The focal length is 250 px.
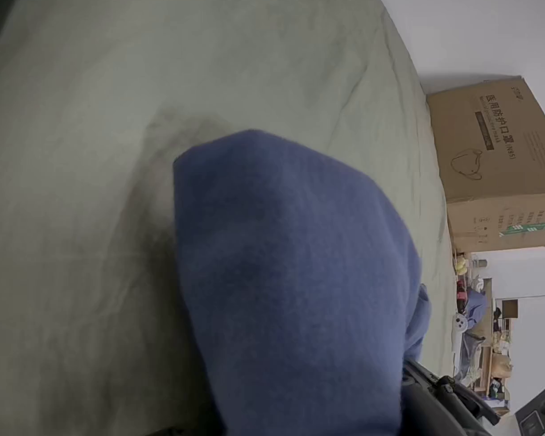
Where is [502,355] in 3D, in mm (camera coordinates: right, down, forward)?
(2720, 1604, 1818)

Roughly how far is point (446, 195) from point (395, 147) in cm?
57.5

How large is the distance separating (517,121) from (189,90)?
1101 mm

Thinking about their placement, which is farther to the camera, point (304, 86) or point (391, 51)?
point (391, 51)

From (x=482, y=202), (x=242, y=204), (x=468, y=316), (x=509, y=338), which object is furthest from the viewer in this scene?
(x=509, y=338)

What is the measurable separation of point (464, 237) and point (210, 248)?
3.744ft

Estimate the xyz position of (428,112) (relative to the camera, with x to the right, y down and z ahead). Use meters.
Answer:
(0.592, -0.453, 0.836)

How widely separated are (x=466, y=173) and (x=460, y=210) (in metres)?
0.135

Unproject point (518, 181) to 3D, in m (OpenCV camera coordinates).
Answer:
(0.766, -0.161, 0.541)

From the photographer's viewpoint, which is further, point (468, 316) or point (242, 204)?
point (468, 316)

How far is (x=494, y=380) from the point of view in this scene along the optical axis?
1741mm

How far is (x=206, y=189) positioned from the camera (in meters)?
0.071

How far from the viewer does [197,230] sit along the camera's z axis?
0.232 feet

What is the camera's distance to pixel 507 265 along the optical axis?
7.327 ft

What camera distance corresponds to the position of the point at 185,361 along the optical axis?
80 millimetres

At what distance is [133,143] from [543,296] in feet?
12.515

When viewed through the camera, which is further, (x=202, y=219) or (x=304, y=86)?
(x=304, y=86)

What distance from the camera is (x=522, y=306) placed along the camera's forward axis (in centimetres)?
191.1

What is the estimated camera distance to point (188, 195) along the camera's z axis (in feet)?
0.239

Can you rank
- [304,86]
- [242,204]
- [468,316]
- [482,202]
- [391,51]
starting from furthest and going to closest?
[468,316]
[482,202]
[391,51]
[304,86]
[242,204]

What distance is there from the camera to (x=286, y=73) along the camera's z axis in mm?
152

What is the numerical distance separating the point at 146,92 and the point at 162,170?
1.29 inches

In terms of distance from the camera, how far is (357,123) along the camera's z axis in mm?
221
